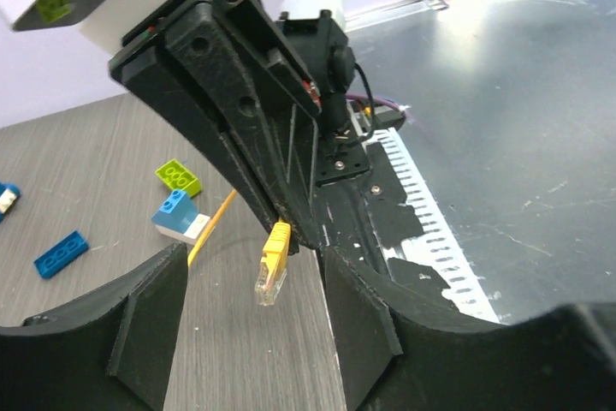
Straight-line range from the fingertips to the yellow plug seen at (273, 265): 1.4 centimeters.
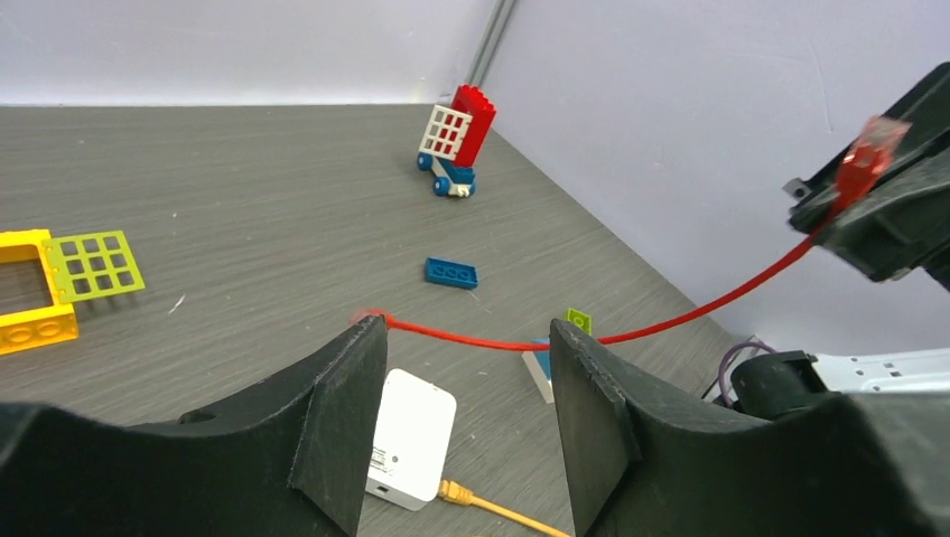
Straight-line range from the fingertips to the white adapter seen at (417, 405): 28.8 centimeters.
